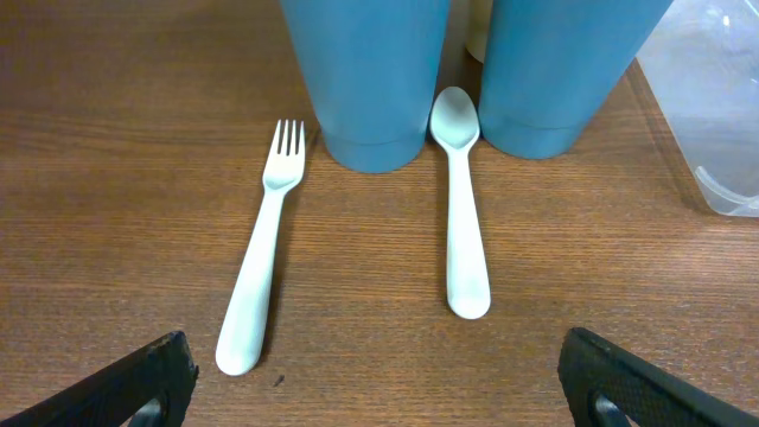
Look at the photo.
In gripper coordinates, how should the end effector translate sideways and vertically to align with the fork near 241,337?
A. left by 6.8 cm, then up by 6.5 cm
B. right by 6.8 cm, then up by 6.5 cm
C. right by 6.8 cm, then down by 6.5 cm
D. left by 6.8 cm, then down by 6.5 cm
D. left by 6.8 cm, then down by 6.5 cm

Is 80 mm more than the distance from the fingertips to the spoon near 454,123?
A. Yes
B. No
B. No

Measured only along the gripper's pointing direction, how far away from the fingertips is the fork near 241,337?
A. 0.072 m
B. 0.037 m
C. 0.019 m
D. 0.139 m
A. 0.072 m

